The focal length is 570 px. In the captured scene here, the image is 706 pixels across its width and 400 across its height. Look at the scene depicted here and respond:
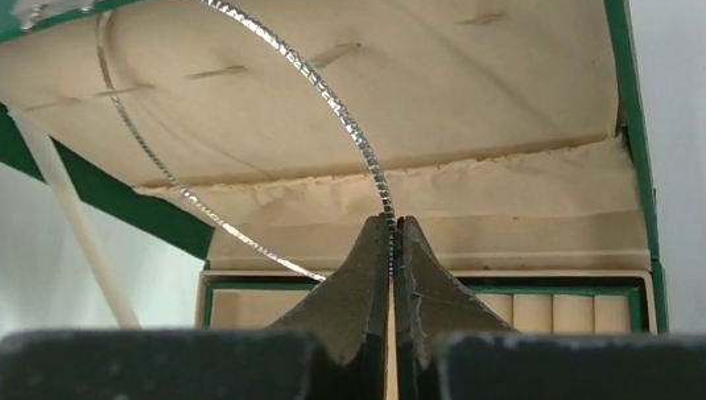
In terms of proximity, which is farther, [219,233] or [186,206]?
[219,233]

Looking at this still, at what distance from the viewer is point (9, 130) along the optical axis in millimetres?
229

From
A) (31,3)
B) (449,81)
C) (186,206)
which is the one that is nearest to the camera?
(31,3)

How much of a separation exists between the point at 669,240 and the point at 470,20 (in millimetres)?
179

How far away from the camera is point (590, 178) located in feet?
0.65

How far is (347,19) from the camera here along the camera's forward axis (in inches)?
5.73

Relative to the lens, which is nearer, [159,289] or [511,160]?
[511,160]

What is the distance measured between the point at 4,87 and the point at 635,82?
0.690 feet

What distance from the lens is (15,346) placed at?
1.45 inches

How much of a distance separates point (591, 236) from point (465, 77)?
9.9 centimetres

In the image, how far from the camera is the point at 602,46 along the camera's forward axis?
0.14m

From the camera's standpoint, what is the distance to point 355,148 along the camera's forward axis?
0.683 feet

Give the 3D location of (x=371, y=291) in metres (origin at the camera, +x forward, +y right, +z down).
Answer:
(0.094, 0.003, 0.015)

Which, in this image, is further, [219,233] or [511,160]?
[219,233]

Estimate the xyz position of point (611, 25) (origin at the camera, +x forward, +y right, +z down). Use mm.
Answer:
(108, 52, -35)

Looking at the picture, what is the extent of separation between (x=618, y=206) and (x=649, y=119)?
0.275ft

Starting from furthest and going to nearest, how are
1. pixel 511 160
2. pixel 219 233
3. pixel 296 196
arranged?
pixel 219 233 > pixel 296 196 > pixel 511 160

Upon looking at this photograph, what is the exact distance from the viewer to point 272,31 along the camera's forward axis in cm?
15.5

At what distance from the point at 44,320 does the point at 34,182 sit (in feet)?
0.40

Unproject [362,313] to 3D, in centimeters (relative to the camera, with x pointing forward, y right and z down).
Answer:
(8.5, 0.2, 1.7)

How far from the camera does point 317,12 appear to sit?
14.6 cm

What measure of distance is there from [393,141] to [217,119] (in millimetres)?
64

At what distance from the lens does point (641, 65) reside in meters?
0.27
